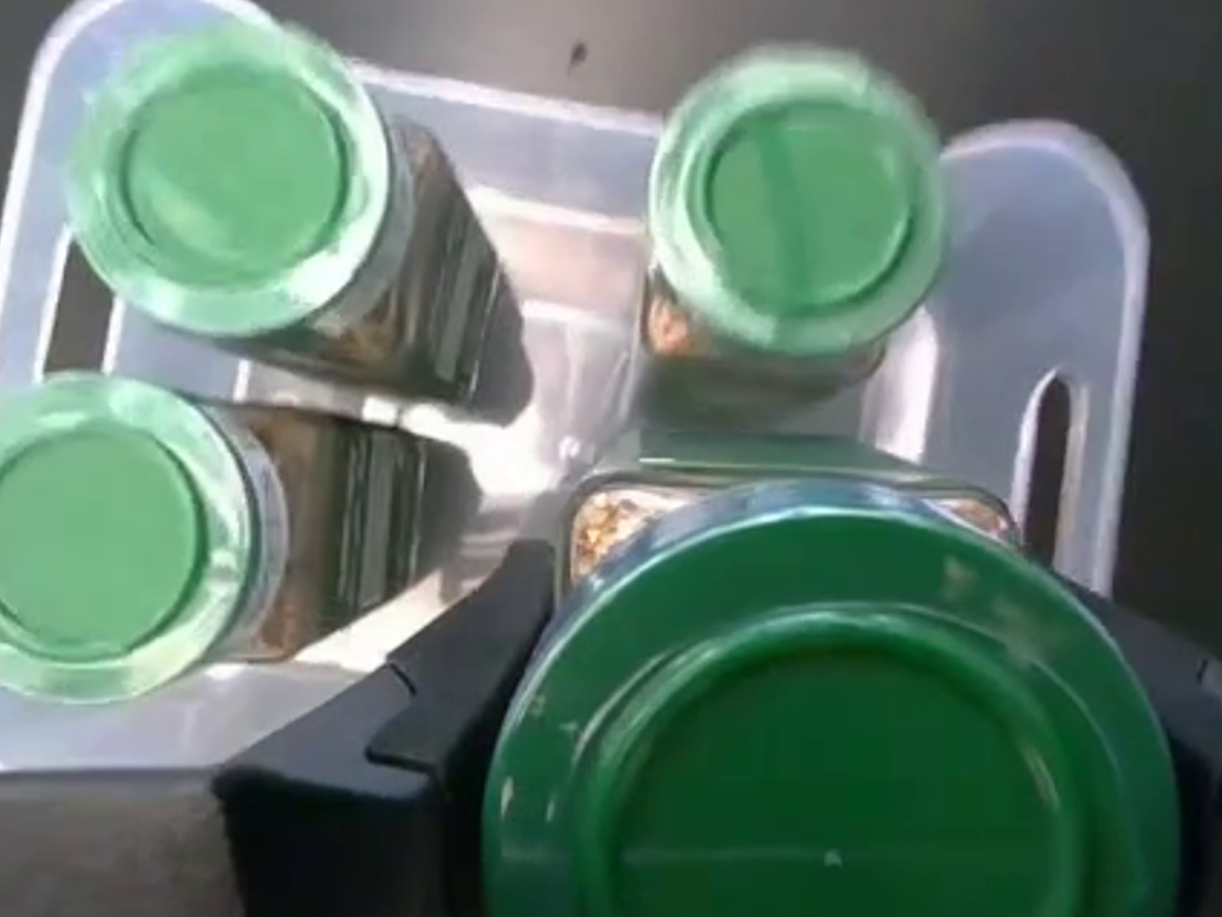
Would a camera move just long enough to touch the green lid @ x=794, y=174 be too short to touch the green-lidded spice jar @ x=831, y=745?
Answer: no
If the image were rotated 180 degrees, which side would the green-lidded spice jar be on, left or right?
Answer: left
To stretch a string straight from the camera to one object, which needs the shorter string, the green lid or the green-lidded spice jar?
Answer: the green-lidded spice jar
